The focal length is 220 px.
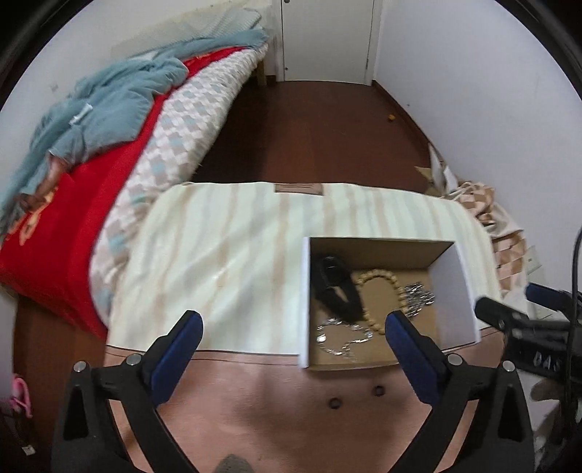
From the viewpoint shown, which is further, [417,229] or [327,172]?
[327,172]

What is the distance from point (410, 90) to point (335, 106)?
22.99 inches

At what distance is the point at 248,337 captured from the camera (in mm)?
226

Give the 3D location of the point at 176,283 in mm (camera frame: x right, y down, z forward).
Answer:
(-146, 46, 253)

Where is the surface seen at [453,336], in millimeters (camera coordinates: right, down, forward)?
(184, 101, 190)

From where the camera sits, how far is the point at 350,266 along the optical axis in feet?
0.837

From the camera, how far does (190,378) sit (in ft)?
0.632

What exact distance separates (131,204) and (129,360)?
340 mm

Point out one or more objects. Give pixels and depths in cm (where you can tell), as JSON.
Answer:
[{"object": "silver watch band", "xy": [418, 295]}, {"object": "silver chain", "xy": [342, 338]}, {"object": "wooden bead bracelet", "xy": [378, 287]}, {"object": "black strap", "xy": [337, 291]}, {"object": "open cardboard box", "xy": [457, 291], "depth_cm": 19.6}]

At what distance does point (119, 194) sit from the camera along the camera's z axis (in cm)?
30.0

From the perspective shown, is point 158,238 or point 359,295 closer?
point 359,295

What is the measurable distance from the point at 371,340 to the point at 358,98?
190.1 cm

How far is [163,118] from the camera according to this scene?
0.439 meters

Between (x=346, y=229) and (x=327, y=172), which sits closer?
(x=346, y=229)

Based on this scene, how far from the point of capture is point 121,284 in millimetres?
252

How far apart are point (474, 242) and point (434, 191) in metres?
0.499

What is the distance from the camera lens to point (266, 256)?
0.269 meters

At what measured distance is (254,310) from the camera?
238 millimetres
